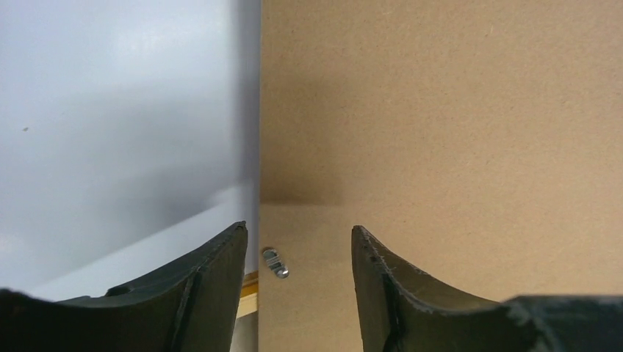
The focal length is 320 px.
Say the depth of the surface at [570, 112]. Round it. The surface at [570, 112] sits 6 inches from the camera.
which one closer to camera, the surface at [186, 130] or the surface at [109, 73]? In the depth comparison of the surface at [186, 130] and the surface at [109, 73], the closer one is the surface at [109, 73].
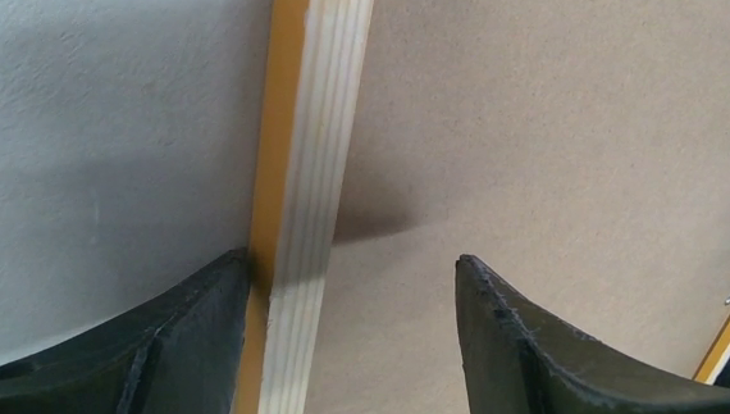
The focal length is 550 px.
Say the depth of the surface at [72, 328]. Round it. The surface at [72, 328] sits 5 inches from the camera.
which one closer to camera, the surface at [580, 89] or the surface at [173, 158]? In the depth comparison of the surface at [580, 89] and the surface at [173, 158], the closer one is the surface at [173, 158].
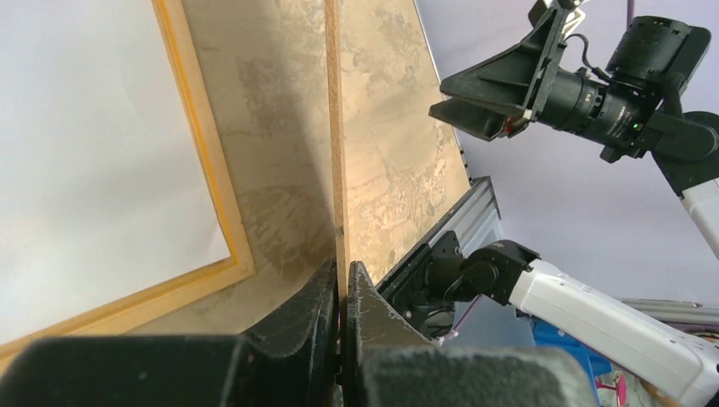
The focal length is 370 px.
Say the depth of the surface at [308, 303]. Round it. The surface at [308, 303] sits 4 inches from the camera.
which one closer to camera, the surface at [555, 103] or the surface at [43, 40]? In the depth comparison of the surface at [555, 103] and the surface at [43, 40], the closer one is the surface at [43, 40].
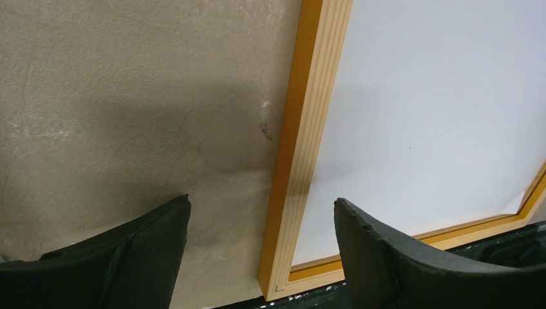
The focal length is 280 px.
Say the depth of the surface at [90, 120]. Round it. The surface at [90, 120] sits 5 inches from the camera.
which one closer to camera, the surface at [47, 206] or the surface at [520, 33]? In the depth comparison of the surface at [47, 206] and the surface at [520, 33], the closer one is the surface at [47, 206].
